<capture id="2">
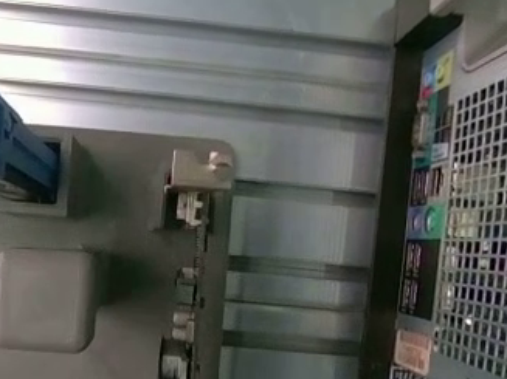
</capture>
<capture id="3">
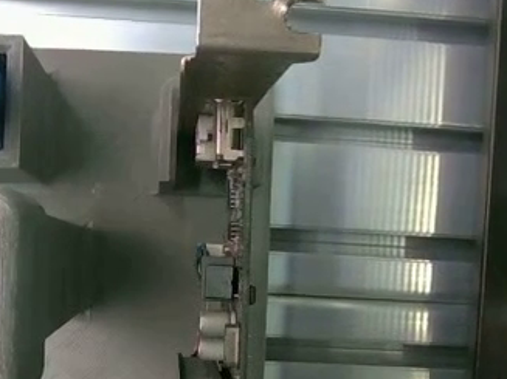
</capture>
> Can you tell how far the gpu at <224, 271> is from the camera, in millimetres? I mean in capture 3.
Close to 142 millimetres.
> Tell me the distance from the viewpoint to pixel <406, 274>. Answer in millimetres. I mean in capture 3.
About 229 millimetres from the camera.
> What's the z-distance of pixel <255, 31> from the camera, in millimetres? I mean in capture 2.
It's about 334 millimetres away.
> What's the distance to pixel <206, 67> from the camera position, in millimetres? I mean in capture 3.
Somewhere near 108 millimetres.
